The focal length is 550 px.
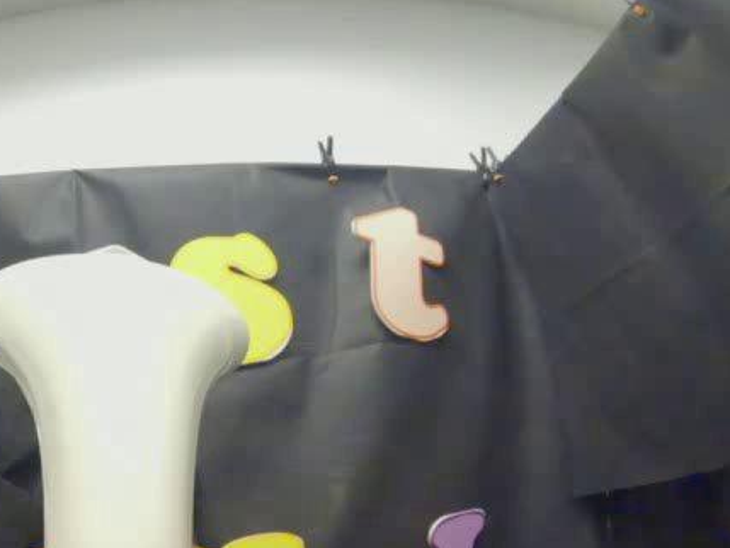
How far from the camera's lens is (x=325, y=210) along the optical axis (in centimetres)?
98.9

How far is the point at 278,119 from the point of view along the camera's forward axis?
1365 millimetres

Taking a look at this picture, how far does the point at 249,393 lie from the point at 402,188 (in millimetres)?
561

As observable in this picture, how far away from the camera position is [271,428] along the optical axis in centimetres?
74.8

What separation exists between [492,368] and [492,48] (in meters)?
1.43

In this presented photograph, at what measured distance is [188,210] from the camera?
889 mm

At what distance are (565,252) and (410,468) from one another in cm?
51.5

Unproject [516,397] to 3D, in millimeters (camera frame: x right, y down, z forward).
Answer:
(296, 238, 964)

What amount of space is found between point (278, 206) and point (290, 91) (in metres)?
0.65

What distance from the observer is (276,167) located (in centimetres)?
100.8

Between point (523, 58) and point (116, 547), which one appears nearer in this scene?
point (116, 547)

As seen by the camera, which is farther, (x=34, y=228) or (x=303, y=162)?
(x=303, y=162)

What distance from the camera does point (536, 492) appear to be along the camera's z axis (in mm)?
897

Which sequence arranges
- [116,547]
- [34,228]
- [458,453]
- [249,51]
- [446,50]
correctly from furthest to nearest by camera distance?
[446,50] > [249,51] > [458,453] > [34,228] > [116,547]

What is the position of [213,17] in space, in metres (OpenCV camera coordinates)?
(-0.394, -0.970, 1.577)

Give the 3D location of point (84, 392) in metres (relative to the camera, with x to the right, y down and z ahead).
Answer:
(-0.066, 0.033, 0.115)

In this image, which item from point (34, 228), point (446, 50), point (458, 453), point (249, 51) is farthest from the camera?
point (446, 50)

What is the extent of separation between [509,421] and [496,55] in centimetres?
146.9

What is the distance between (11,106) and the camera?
1.25m

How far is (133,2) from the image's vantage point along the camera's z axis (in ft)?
5.18

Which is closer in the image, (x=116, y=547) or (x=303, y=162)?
(x=116, y=547)

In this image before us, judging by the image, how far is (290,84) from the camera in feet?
4.76

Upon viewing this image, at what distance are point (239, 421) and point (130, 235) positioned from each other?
384 millimetres
